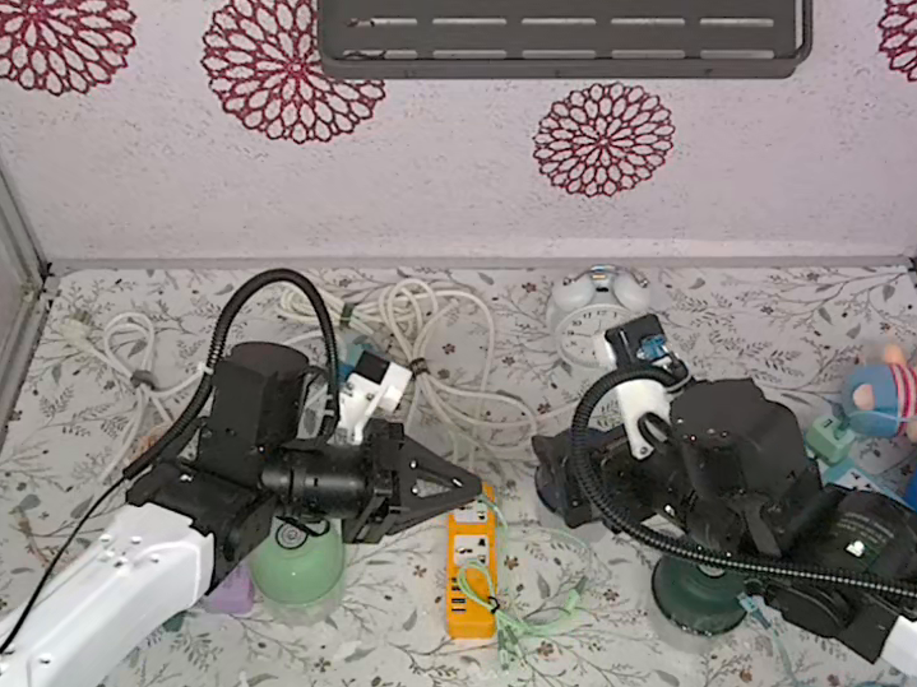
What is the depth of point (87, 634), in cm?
50.2
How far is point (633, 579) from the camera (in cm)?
95.5
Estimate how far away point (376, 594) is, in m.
0.95
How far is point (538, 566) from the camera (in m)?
0.97
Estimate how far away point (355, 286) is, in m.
1.22
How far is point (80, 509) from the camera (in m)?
1.01
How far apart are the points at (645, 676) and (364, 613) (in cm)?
27.8
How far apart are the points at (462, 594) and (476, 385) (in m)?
0.28
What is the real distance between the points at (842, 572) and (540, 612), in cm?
46.6
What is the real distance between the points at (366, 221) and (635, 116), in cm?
36.7
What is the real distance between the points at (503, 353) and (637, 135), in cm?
31.0
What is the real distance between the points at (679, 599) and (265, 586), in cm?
37.9
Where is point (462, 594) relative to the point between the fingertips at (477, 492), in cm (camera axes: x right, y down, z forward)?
-0.9, 11.8, 14.2
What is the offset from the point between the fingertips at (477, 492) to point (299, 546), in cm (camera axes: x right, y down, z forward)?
-15.8, 6.3, 9.9
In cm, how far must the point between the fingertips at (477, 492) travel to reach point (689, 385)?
21.5
